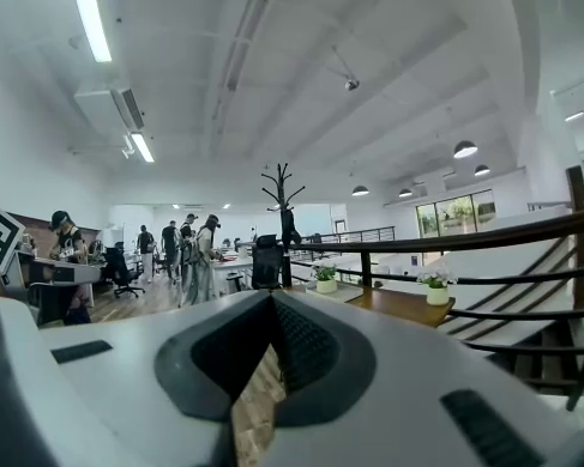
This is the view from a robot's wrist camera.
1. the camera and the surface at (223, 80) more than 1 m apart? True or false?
True
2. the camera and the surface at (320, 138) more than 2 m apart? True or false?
True
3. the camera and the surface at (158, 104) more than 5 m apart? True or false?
False
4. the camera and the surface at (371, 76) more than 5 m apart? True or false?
False
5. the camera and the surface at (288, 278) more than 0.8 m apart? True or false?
True
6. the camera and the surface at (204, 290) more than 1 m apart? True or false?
True
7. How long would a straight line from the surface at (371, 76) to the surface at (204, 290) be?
4.50 m
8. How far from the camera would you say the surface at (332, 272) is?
1.18 m
